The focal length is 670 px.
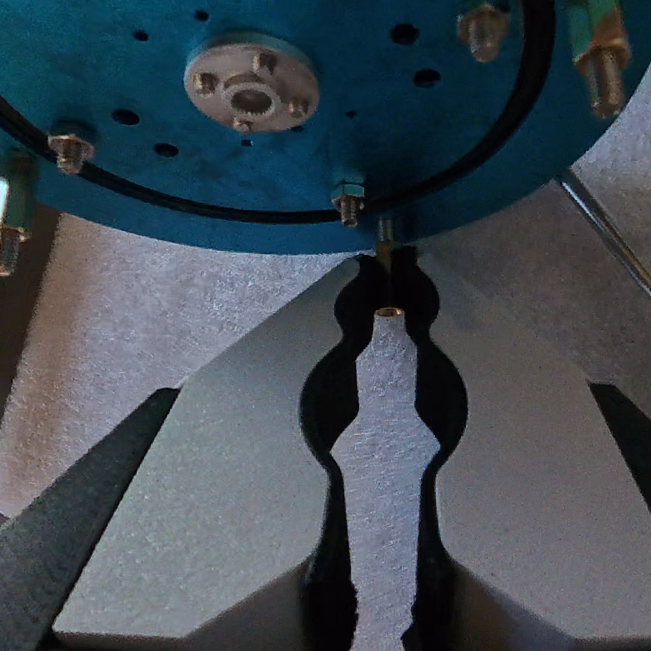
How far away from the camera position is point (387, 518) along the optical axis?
0.147m

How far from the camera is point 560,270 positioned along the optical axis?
133 mm

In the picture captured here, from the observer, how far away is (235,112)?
0.098 m

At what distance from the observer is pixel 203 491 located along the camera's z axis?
82 mm

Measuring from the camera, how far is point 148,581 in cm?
7.2

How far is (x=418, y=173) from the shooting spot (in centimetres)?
11.5

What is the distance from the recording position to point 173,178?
0.121m

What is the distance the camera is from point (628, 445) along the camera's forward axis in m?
0.082
